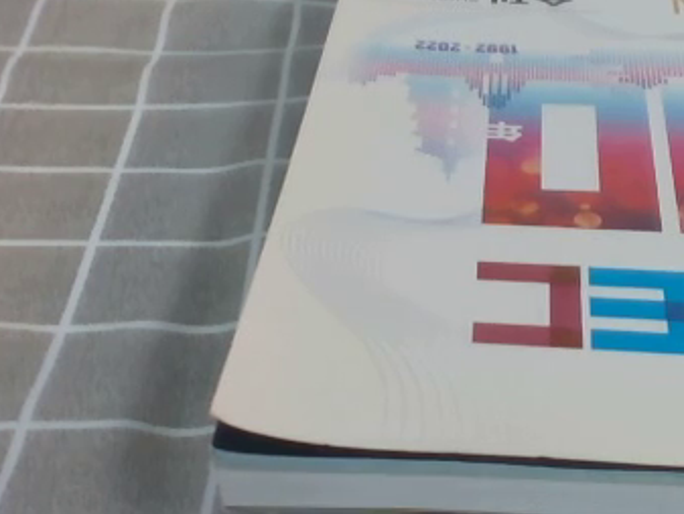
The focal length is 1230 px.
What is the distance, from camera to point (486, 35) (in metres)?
0.395

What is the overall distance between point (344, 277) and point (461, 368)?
44 millimetres

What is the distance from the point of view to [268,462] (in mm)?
254

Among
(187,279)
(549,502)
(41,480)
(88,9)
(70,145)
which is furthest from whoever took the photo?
(88,9)

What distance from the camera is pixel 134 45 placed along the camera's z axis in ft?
1.544

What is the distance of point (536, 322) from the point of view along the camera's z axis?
279mm

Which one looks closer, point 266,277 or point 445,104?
point 266,277

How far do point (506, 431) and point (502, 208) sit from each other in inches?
3.21

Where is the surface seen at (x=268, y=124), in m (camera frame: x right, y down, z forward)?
(-0.024, -0.044, 0.418)

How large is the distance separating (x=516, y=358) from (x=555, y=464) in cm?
3.2

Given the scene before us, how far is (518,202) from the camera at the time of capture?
31.7 centimetres

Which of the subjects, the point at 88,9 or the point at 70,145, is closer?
the point at 70,145

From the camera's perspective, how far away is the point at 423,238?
1.013ft

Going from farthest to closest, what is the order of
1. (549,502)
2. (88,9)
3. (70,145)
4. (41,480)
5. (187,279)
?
(88,9), (70,145), (187,279), (41,480), (549,502)

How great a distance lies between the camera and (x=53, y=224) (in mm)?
384

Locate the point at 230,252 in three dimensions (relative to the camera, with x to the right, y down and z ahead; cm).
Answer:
(-3.2, -0.1, 36.3)

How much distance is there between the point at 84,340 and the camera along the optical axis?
1.113ft

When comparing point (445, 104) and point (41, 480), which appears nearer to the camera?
point (41, 480)

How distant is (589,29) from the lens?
1.288 feet

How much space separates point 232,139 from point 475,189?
0.379 ft

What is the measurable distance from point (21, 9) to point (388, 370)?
0.292m

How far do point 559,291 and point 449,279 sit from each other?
2.7cm

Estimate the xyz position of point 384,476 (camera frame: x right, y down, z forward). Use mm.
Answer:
(9, 45, 253)
